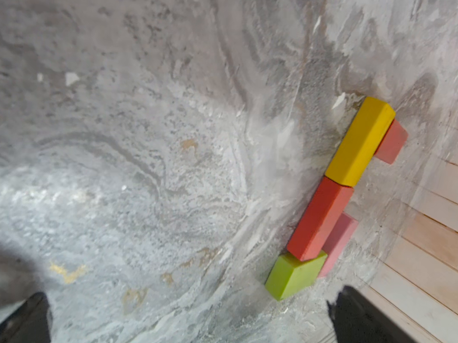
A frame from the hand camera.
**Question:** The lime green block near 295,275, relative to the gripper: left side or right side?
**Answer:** Right, judging by the image.

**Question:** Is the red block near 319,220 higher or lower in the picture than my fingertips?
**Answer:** The red block near 319,220 is higher in the picture.

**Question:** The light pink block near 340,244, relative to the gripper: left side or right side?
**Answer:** Right, judging by the image.

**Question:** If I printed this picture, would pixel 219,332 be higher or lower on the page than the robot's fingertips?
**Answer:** In the picture, pixel 219,332 appears lower than the robot's fingertips.

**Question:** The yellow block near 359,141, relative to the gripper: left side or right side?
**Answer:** Right, judging by the image.

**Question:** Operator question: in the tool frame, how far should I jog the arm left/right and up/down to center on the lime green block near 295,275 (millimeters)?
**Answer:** It's 78 mm right and 98 mm down in the gripper's frame.

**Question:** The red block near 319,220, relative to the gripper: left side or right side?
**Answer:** Right, judging by the image.

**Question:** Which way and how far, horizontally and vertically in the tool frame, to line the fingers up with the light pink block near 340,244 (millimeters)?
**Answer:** It's 132 mm right and 108 mm down.

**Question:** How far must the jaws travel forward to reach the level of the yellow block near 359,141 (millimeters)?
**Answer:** Roughly 111 mm ahead of the tips.

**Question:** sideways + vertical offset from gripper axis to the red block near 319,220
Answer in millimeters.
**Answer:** Aligning the claw with the red block near 319,220 in the gripper's own frame takes 91 mm right and 56 mm down.

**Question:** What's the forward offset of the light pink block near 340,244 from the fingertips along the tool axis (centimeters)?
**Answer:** Looks like 12.8 cm.

